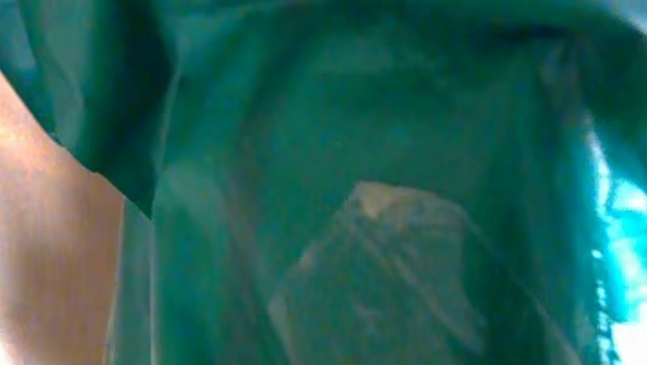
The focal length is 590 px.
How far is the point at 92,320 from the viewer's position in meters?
0.20

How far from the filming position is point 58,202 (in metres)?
0.19

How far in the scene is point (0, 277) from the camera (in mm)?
186

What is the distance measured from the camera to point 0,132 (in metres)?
0.19
